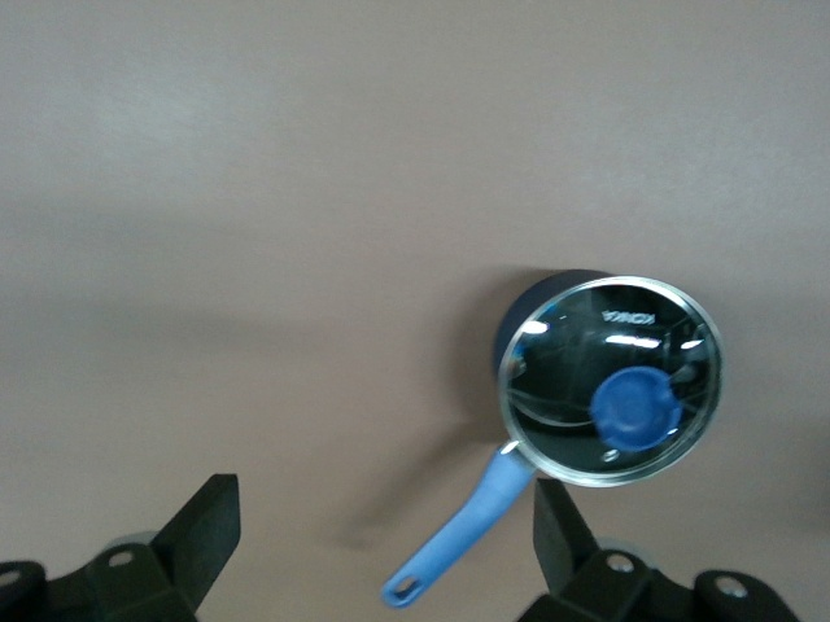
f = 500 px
Prompt: What's the approach-axis offset to the lid knob near <634, 407> from the fingertips (mm)? Digits only.
Response: 178

Prompt: Sideways, where's the lid knob near <634, 407> compared to the fingertips (mm)? Digits only. Positive means left.
Response: -158

